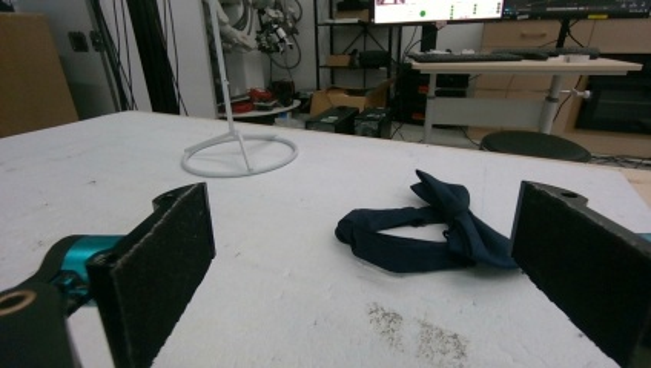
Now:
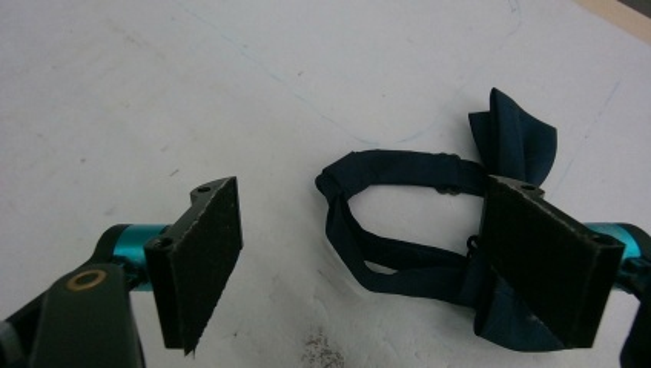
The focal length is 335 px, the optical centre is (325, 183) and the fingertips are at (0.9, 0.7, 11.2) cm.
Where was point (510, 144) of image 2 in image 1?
[443, 192]
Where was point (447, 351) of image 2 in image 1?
[468, 294]
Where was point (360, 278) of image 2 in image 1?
[390, 268]
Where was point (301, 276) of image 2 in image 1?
[349, 282]
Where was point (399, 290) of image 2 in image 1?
[419, 268]
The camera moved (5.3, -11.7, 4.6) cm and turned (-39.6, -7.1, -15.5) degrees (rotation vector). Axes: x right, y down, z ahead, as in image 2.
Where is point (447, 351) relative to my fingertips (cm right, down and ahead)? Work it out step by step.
In image 1: (468, 294)
Lens distortion: small
With the camera's turn undone = (468, 294) rotated by (39.6, 7.1, 15.5) degrees = (513, 98)
Disparity in y = 98 - 351 = -253 px
Pixels from centre = 98 - 183 = -85 px
Depth = (focal length * move down - pixels from centre * move ahead) / disparity = (335 * (-11.7) - (-85) * 4.6) / (-253) = (-3919.5 - (-391)) / (-253) = -3528.5 / (-253) = 13.9 cm
Right of the camera = (x - centre x) * depth / focal length = (447 - 325) * 13.9 / 335 = 5.1 cm
Down from the camera = (y - centre y) * depth / focal length = (351 - 183) * 13.9 / 335 = 7.0 cm
From the fingertips = (right, down, depth) - fingertips = (5.1, 7.0, 13.9) - (0.9, 0.7, 11.2) = (4.2, 6.3, 2.7) cm
Between the fingers? no
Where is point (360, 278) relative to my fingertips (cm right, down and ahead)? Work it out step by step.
In image 1: (390, 268)
Lens distortion: small
With the camera's turn undone = (390, 268) rotated by (39.6, 7.1, 15.5) degrees = (447, 49)
Disparity in y = 49 - 278 = -229 px
Pixels from centre = 49 - 183 = -134 px
Depth = (focal length * move down - pixels from centre * move ahead) / disparity = (335 * (-11.7) - (-134) * 4.6) / (-229) = (-3919.5 - (-616.4)) / (-229) = -3303.1 / (-229) = 14.4 cm
Right of the camera = (x - centre x) * depth / focal length = (360 - 325) * 14.4 / 335 = 1.5 cm
Down from the camera = (y - centre y) * depth / focal length = (278 - 183) * 14.4 / 335 = 4.1 cm
From the fingertips = (right, down, depth) - fingertips = (1.5, 4.1, 14.4) - (0.9, 0.7, 11.2) = (0.6, 3.4, 3.2) cm
Between the fingers? no
